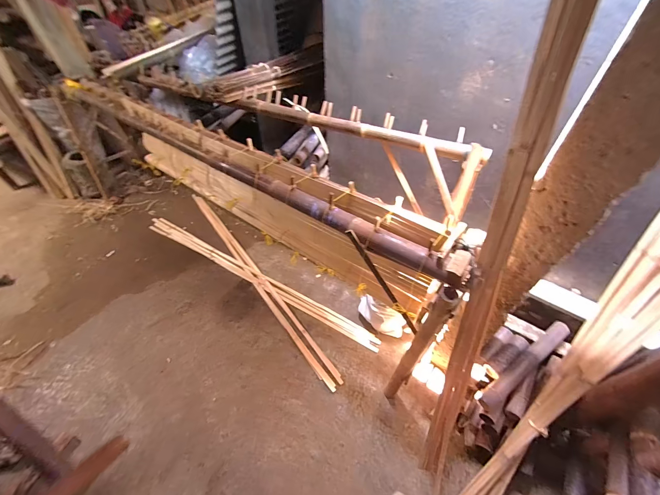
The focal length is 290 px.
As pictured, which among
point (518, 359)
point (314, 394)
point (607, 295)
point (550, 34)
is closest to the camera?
point (550, 34)

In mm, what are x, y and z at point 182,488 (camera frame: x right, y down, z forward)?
(-602, 986, 1176)

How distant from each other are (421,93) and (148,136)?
62.51 inches

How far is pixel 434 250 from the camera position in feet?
2.737

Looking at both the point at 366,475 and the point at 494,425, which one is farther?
the point at 366,475

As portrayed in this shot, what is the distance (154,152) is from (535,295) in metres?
2.441

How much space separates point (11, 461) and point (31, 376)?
1.302 ft

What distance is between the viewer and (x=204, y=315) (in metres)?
1.761

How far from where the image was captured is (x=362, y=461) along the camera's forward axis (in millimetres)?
1248

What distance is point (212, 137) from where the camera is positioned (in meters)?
1.405

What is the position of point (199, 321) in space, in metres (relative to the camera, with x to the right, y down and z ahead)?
(-0.781, 0.442, 1.718)

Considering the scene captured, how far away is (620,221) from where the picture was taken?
127.4 cm

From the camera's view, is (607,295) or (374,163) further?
(374,163)

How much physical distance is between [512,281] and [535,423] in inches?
22.17

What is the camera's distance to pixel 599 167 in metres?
0.657

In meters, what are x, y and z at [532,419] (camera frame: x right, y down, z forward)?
(0.759, 0.646, 1.078)

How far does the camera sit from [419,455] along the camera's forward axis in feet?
4.196

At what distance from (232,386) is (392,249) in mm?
1143

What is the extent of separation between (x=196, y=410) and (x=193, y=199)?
1.852m

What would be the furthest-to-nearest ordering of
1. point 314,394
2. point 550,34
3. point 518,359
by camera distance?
point 314,394, point 518,359, point 550,34

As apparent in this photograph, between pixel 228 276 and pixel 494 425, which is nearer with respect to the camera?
pixel 494 425

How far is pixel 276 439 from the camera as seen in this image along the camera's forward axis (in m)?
1.315

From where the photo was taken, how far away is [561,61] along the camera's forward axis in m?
0.570
